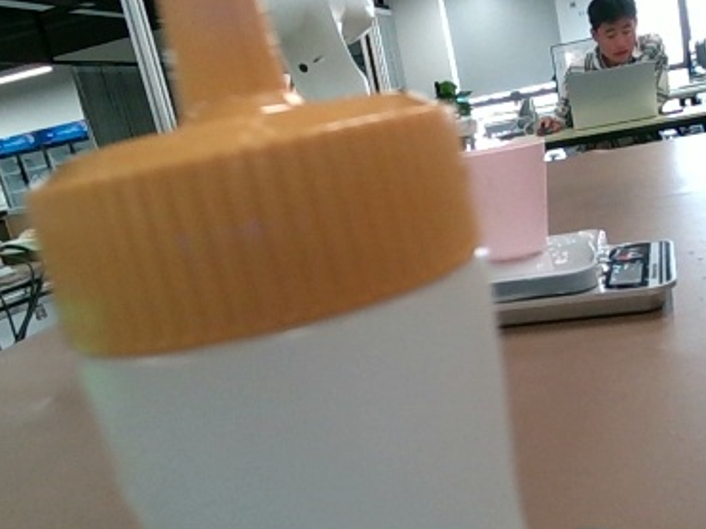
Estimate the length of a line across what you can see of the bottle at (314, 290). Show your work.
Real span ≈ 4.4 cm
Edge pixels: (73, 344), (473, 256)
Span in pixels = √((473 − 73)² + (344 − 256)²) = 410 px
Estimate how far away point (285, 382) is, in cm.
7.0
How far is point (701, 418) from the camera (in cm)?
33.8
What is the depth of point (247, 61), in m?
0.081
